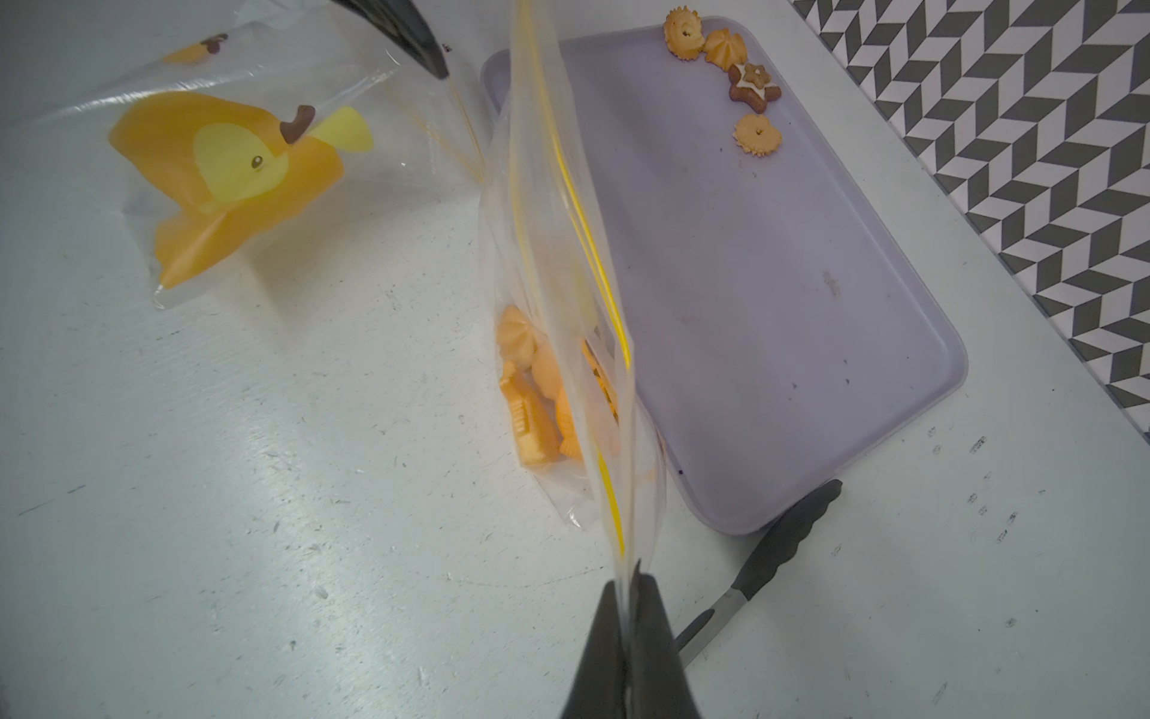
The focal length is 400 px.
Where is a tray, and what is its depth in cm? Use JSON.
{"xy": [747, 281], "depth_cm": 33.7}
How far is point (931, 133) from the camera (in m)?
0.417
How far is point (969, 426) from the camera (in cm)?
34.0
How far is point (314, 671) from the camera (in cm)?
19.9
